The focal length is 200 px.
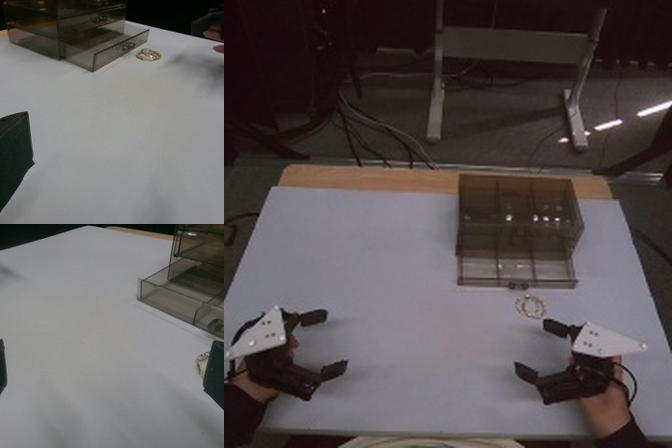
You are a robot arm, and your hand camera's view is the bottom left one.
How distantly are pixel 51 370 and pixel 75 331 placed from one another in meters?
0.059

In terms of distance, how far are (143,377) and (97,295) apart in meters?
0.152

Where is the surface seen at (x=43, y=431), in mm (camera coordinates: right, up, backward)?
(-49, -69, -139)

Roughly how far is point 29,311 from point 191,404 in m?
0.215

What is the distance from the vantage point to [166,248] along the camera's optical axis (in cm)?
42.8

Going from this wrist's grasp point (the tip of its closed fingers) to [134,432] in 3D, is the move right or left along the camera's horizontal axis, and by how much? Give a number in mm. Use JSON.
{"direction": "right", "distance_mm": 22}

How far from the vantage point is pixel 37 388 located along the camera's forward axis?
0.167m

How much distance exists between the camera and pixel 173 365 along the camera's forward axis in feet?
0.617

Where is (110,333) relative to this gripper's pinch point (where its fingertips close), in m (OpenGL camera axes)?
(0.005, 0.009, -0.110)

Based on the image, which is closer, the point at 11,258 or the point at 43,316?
the point at 43,316

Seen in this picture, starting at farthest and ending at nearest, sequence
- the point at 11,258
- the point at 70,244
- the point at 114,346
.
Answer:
the point at 70,244, the point at 11,258, the point at 114,346

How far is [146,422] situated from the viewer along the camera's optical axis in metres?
0.147

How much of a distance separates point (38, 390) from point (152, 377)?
9.7 centimetres

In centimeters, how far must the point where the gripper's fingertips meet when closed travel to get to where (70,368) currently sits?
8.2

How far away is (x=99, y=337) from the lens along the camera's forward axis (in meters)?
0.218

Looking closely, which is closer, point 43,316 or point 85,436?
point 85,436

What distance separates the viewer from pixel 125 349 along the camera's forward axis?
0.668ft

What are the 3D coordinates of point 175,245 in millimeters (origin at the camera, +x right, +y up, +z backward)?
(82, 118, -277)

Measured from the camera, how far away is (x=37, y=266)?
38.8 centimetres

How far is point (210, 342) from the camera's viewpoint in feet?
0.692

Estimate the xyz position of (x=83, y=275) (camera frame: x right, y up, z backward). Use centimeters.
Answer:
(-4.9, 10.3, -34.3)

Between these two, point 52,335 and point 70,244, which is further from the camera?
point 70,244

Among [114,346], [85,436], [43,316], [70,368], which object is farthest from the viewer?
[43,316]

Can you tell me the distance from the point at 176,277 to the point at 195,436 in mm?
221

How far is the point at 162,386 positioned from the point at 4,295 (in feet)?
0.867

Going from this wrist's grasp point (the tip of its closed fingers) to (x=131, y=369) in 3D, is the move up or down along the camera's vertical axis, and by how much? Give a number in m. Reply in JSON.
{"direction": "down", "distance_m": 0.023}

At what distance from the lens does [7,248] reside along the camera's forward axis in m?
0.542
